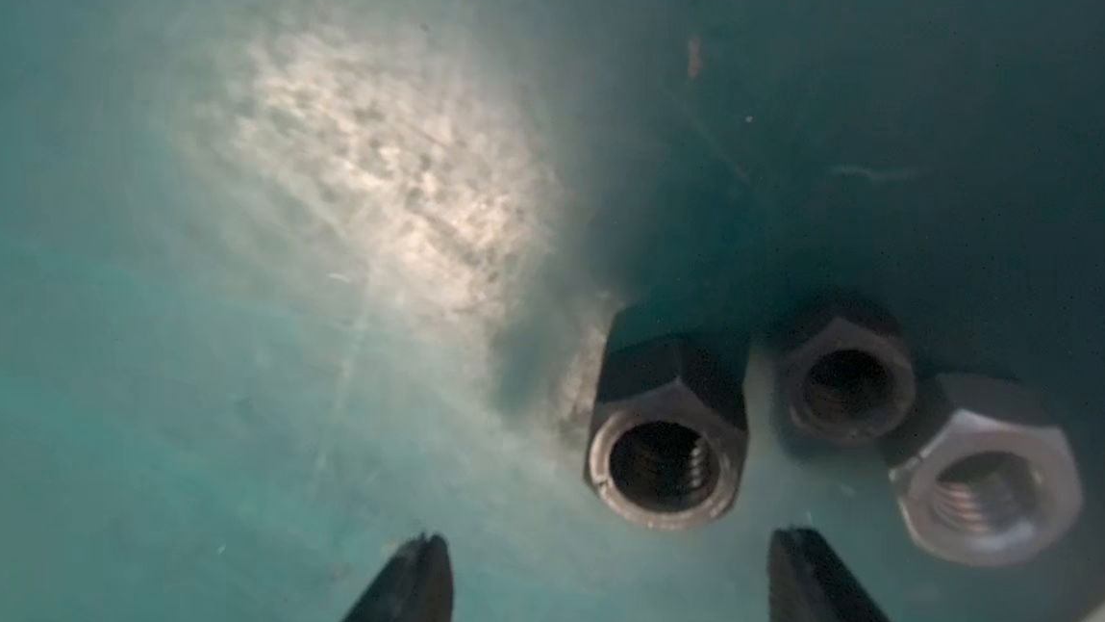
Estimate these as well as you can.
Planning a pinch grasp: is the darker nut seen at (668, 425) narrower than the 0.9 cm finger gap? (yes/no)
No

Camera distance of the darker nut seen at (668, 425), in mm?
The z-distance from the camera to the darker nut seen at (668, 425) is 102 mm.

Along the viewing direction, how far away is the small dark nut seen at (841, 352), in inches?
Relative to the camera, the small dark nut seen at (841, 352) sits at a depth of 3.8 in.

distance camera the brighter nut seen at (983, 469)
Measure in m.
The brighter nut seen at (983, 469) lies at roughly 0.099 m from the camera.

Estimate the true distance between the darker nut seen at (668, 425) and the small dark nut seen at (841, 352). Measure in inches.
The distance separating the darker nut seen at (668, 425) and the small dark nut seen at (841, 352) is roughly 1.1 in.

